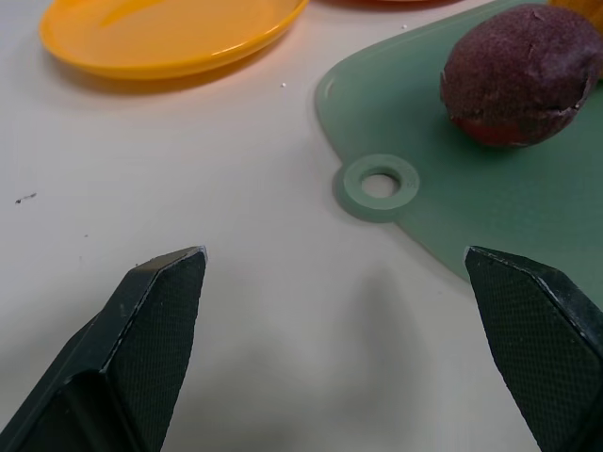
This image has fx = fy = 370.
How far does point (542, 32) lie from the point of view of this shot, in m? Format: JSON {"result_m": 0.139}
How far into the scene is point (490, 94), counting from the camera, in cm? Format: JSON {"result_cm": 14.6}
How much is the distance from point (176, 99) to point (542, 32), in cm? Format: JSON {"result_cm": 19.8}
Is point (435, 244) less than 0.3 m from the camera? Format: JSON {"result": true}
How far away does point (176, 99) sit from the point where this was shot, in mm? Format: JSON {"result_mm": 238}
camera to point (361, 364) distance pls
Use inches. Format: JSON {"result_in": 5.1}
